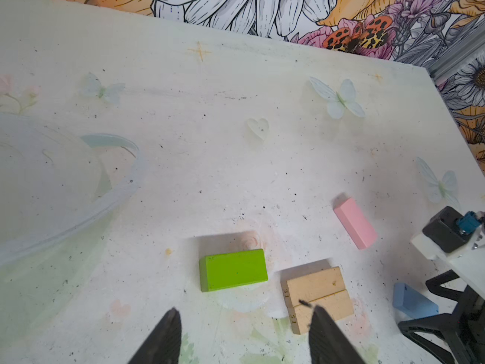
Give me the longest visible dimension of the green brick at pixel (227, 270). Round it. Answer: approximately 6 cm
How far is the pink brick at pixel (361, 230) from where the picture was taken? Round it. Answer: approximately 33 cm
